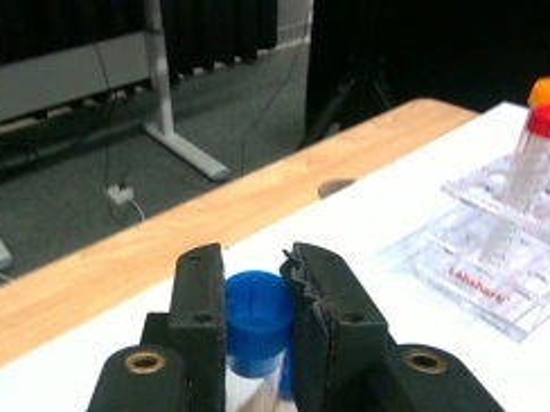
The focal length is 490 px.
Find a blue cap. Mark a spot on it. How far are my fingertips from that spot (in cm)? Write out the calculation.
Where the fingertips would meet: pixel (251, 303), depth ~ 11.4 cm
Blue cap: pixel (258, 296), depth ~ 9.4 cm
Ahead = object depth - fingertip depth = 9.4 - 11.4 = -2.0 cm
Right of the fingertips ~ 0.0 cm
Down from the fingertips ~ -0.3 cm
Distance = sqrt(ahead**2 + right**2 + down**2) = sqrt((-2.0)**2 + 0.0**2 + (-0.3)**2) = 2.0 cm
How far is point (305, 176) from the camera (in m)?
0.481
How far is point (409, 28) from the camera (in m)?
1.286
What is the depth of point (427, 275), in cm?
33.4
